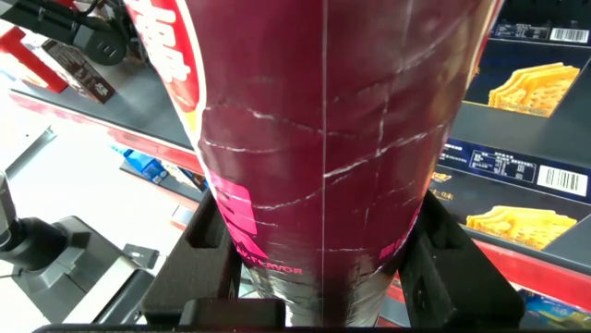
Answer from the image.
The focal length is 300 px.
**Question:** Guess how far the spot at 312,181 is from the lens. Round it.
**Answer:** About 2 inches from the camera.

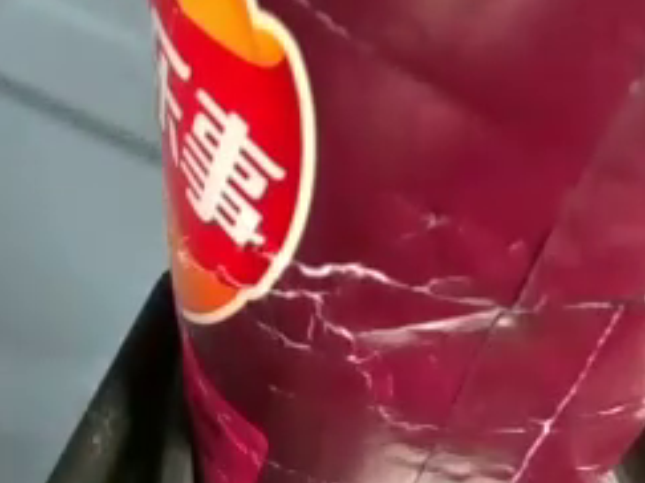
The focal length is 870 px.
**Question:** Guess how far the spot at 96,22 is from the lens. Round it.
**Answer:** About 15 inches from the camera.

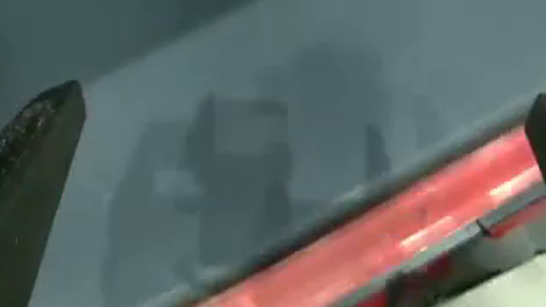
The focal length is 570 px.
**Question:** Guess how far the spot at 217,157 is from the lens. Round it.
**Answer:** About 11 inches from the camera.

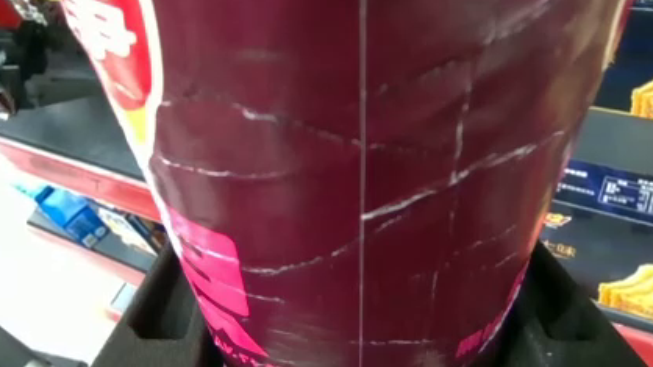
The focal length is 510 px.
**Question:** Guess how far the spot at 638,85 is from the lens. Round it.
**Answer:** About 16 inches from the camera.

